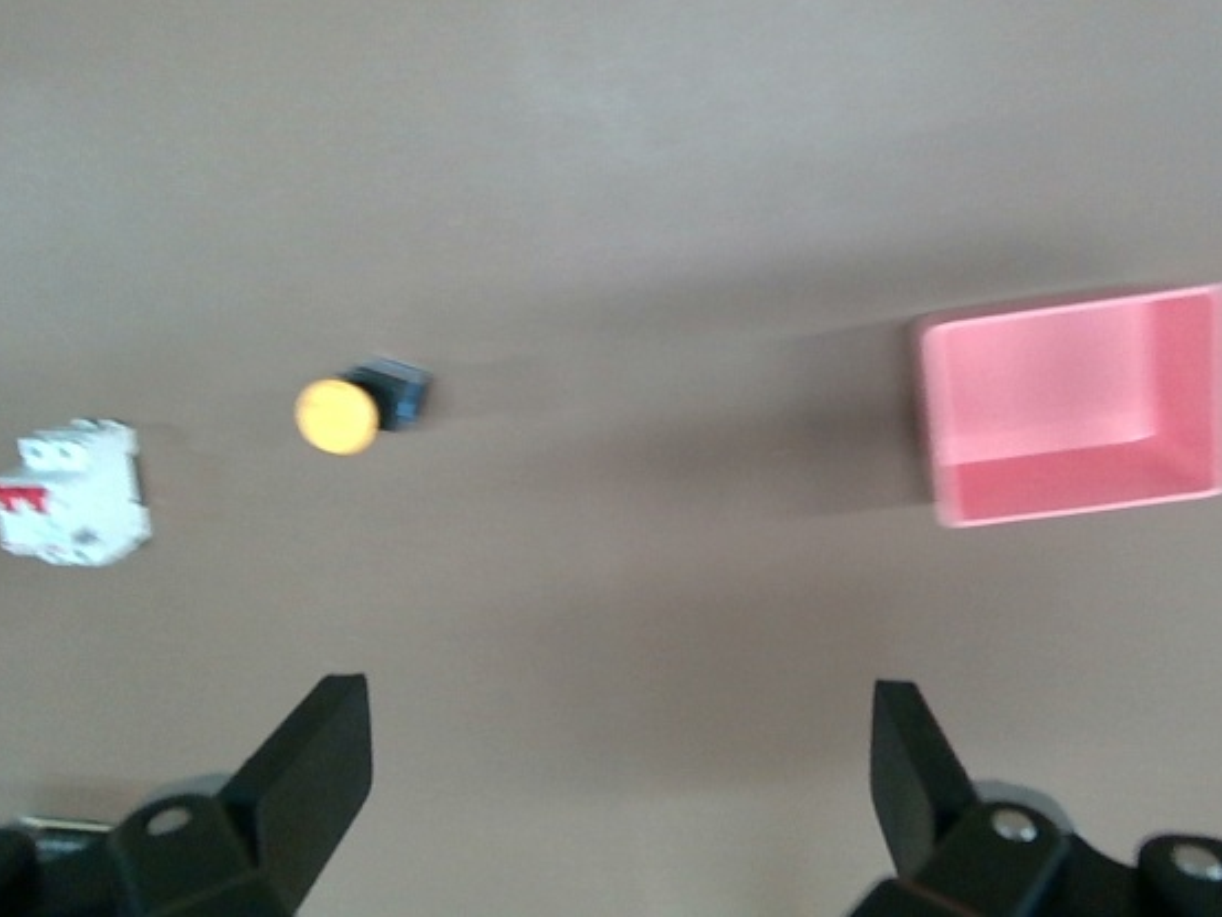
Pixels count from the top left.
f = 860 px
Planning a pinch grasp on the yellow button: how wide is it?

4.3cm

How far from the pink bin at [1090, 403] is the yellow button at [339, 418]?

41.7cm

